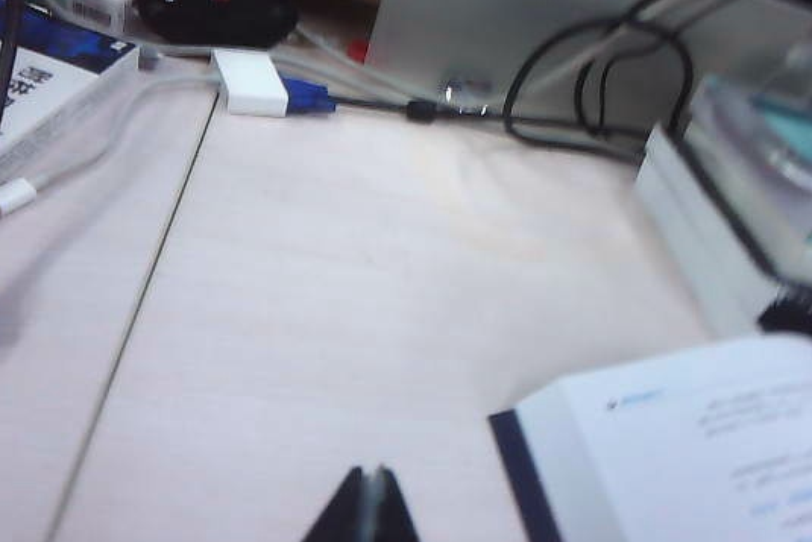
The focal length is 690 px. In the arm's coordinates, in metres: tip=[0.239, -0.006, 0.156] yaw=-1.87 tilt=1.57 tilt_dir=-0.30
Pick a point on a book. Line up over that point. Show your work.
Book: pixel (733, 457)
Where the gripper would land: below the picture
Gap right in the picture ≈ 0.160 m
Gap up in the picture ≈ 0.129 m
Picture right, in the arm's axes = (cos(yaw), sin(yaw)) = (cos(-1.87), sin(-1.87)) = (-0.295, -0.956)
Picture up, in the arm's axes = (-sin(yaw), cos(yaw)) = (0.956, -0.295)
Move = gap right × picture right + gap up × picture up = 0.160 × (-0.295, -0.956) + 0.129 × (0.956, -0.295) = (0.076, -0.191) m
Goal = tip + move = (0.239, -0.006) + (0.076, -0.191) = (0.315, -0.197) m
Distance to move = √(0.076² + (-0.191)²) = 0.206 m
Lined up before moving (within 0.02 m)? 0.206 ≥ 0.02, so no
